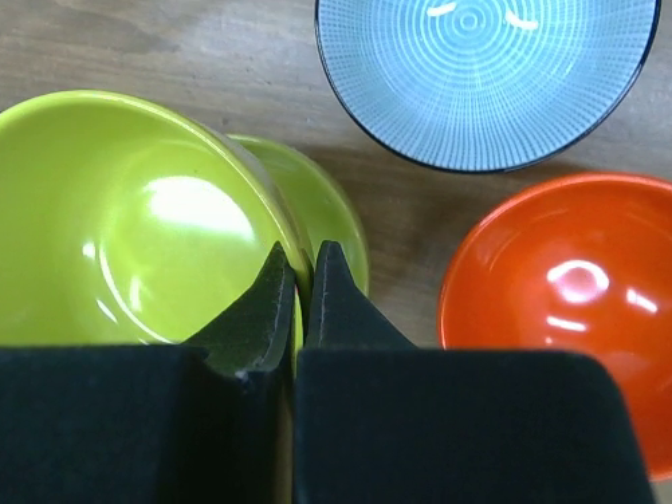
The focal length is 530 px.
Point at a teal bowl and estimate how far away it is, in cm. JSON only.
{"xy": [483, 10], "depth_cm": 21.7}
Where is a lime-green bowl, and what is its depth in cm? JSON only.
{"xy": [102, 224], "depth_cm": 17.6}
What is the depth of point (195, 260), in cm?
17.3
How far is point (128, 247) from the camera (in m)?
0.18
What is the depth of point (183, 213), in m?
0.17
